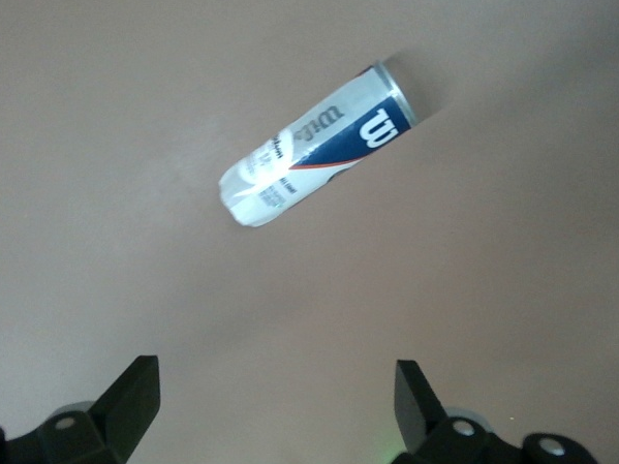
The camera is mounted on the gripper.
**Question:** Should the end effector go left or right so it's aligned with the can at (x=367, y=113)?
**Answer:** right

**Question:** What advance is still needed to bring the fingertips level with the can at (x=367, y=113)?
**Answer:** about 22.6 cm

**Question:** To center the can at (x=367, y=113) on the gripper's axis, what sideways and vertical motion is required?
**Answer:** right 7.0 cm; up 15.4 cm

